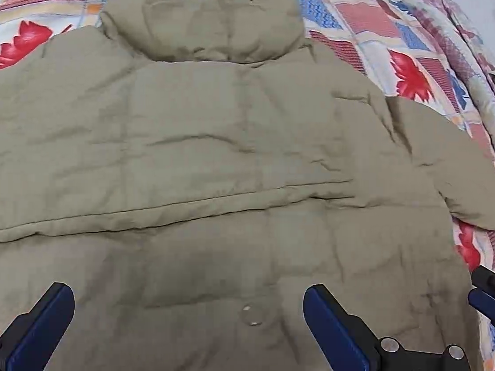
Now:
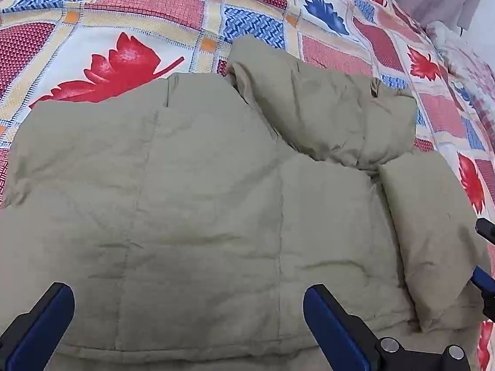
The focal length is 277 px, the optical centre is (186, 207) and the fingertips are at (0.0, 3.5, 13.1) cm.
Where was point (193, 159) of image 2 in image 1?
[53, 85]
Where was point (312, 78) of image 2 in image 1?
[165, 1]
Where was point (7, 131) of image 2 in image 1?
out of view
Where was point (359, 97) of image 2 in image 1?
[222, 4]
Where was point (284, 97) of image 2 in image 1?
[136, 22]
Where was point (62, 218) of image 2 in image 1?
out of view
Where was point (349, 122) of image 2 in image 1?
[212, 26]
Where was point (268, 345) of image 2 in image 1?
[118, 217]
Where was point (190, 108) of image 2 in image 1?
[58, 54]
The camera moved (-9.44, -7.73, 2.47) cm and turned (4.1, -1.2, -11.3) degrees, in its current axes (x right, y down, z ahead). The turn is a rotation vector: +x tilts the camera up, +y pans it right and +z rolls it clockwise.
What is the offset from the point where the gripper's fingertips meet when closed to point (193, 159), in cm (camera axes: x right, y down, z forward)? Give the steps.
Same point in image 1: (53, 85)
Lens distortion: too large to triangulate
Depth ~ 18.7 cm
Right of the camera = (x - centre x) * depth / focal length = (193 - 186) * 18.7 / 277 = 0.5 cm
Down from the camera = (y - centre y) * depth / focal length = (159 - 207) * 18.7 / 277 = -3.2 cm
From the fingertips = (right, down, depth) - fingertips = (0.5, -3.2, 18.7) - (0.0, 3.5, 13.1) = (0.5, -6.7, 5.6) cm
Between the fingers? no
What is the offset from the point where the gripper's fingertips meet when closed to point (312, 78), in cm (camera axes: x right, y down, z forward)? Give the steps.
Same point in image 1: (165, 1)
Lens distortion: too large to triangulate
Depth ~ 23.2 cm
Right of the camera ~ 12.4 cm
Down from the camera ~ -12.8 cm
From the fingertips = (right, down, depth) - fingertips = (12.4, -12.8, 23.2) - (0.0, 3.5, 13.1) = (12.4, -16.3, 10.1) cm
Between the fingers? no
